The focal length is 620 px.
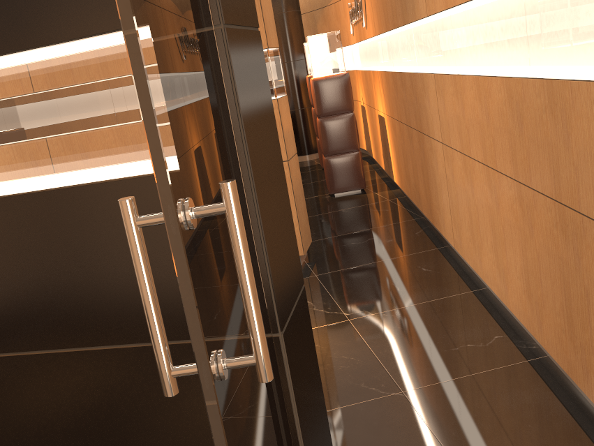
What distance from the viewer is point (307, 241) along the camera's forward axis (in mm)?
5493

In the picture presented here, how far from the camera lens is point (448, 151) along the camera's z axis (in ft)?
14.7

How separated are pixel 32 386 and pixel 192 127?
54.6 inches

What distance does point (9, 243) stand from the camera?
6.20 ft

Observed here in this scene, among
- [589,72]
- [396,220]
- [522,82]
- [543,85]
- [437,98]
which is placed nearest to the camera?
[589,72]

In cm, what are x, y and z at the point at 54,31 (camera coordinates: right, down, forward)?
(-67, -53, 168)

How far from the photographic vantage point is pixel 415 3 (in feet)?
15.5

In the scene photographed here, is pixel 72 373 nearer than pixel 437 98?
Yes

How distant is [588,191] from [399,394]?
1.39m

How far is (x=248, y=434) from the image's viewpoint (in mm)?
1119

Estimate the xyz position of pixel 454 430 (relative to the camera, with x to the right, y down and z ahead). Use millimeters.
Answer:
(698, 919, 2798)

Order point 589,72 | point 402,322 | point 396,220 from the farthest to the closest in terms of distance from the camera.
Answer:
point 396,220
point 402,322
point 589,72

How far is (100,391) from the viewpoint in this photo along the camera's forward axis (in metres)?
1.98

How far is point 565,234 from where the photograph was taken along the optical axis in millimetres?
2626

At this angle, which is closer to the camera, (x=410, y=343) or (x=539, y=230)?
(x=539, y=230)

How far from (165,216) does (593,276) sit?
2082 millimetres

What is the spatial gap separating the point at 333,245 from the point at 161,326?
194 inches

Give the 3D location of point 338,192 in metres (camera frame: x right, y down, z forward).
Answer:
(0.52, -0.38, 7.85)

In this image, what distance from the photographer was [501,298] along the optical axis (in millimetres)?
3773

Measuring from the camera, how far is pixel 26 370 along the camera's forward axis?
2.01m

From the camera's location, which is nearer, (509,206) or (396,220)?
(509,206)

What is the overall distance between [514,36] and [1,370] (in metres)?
2.50

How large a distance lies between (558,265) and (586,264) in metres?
0.30
